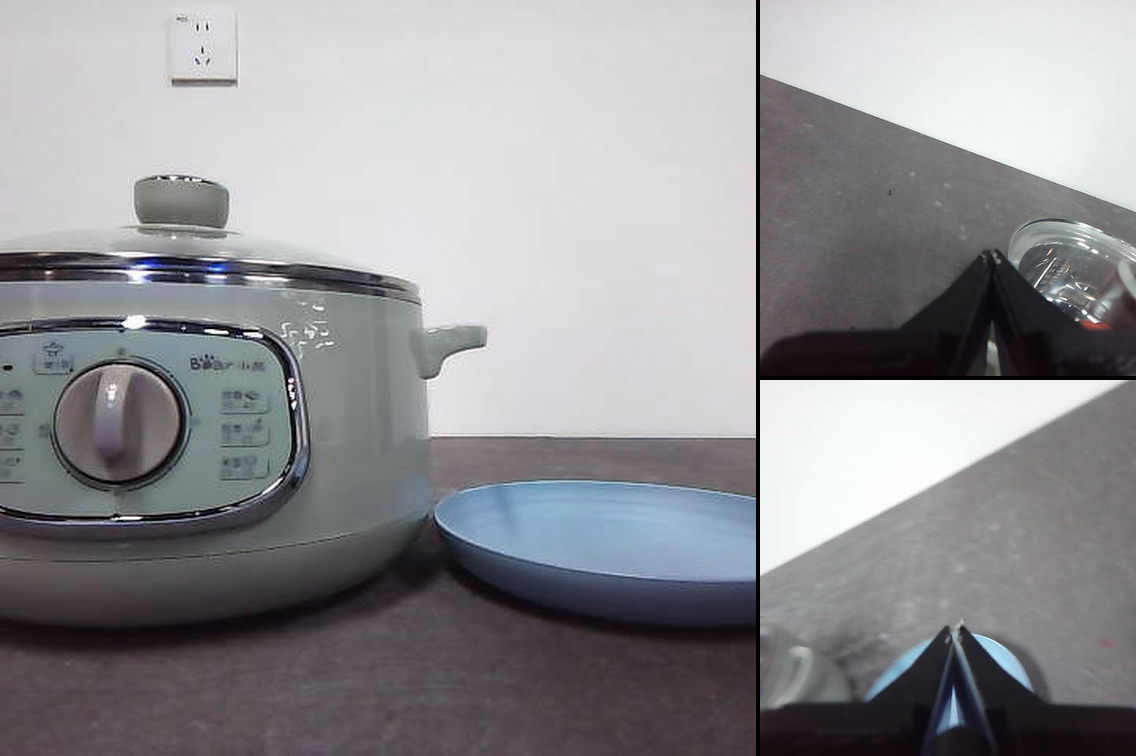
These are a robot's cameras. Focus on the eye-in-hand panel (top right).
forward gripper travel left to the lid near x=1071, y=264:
225 millimetres.
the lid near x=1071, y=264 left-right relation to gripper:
Right.
